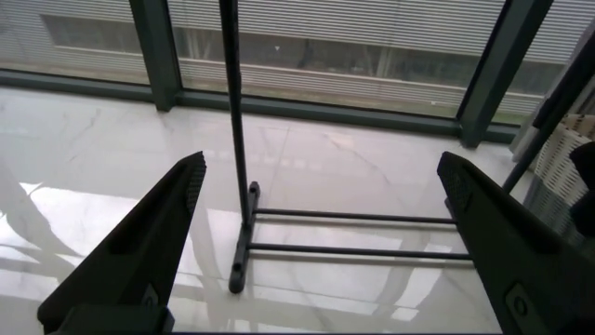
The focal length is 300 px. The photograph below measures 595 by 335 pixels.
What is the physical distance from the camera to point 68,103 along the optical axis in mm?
1478

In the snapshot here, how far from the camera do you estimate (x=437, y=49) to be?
1.323m

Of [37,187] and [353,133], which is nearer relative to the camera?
[37,187]

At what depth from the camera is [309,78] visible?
1.463 m

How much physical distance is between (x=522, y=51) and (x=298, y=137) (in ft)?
3.028

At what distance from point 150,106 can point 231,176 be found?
2.253 ft

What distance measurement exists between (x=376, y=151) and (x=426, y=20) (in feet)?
1.923

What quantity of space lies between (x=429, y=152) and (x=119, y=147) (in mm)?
1324

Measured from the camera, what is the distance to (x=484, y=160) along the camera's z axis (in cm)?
130.3

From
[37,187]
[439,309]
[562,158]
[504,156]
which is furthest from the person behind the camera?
[504,156]

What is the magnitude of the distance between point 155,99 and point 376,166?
1070 millimetres

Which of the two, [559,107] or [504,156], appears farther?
[504,156]

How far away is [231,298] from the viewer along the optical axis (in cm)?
78.8

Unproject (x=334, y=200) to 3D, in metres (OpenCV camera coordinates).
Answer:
(0.141, 0.109, 1.078)

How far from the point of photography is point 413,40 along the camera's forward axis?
131.2cm

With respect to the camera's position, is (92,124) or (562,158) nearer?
(562,158)

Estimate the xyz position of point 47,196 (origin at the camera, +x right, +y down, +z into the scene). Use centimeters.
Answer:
(-83.3, 9.0, 101.3)

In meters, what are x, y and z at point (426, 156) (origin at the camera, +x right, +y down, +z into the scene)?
(0.571, -0.057, 1.305)

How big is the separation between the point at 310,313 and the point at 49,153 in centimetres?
117.9

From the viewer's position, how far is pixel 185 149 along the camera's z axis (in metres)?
1.253

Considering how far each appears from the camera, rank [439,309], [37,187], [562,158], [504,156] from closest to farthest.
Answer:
[562,158]
[439,309]
[37,187]
[504,156]

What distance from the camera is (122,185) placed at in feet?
3.534

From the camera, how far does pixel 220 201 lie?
104.5cm
